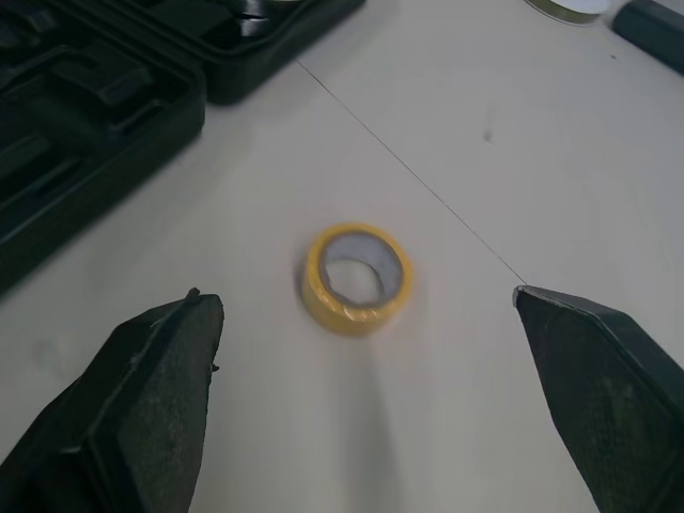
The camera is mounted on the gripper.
Measure the straight-line distance from point x=390, y=111 to the tape roll @ x=356, y=276. Use a full sentence. -> The estimated distance from the tape roll @ x=356, y=276 to point x=390, y=111 is 106 mm.
Okay, how far behind point x=605, y=403 does point x=138, y=112 sit? Use a full sentence. -> From the viewpoint, point x=138, y=112 is farther than point x=605, y=403 by approximately 108 mm.
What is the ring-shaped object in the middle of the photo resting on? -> A white surface
Find the distance between point x=304, y=340 and the camera. Tell me briefly. -> Point x=304, y=340 lies at roughly 145 mm from the camera.
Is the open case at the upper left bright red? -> No, it's dark, nearly black
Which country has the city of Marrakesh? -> Marrakesh is in Morocco.
Range to the tape roll @ x=356, y=276? Use a full sentence. -> In this image, the depth of the tape roll @ x=356, y=276 is roughly 161 mm.
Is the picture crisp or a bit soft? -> A bit soft and blurry
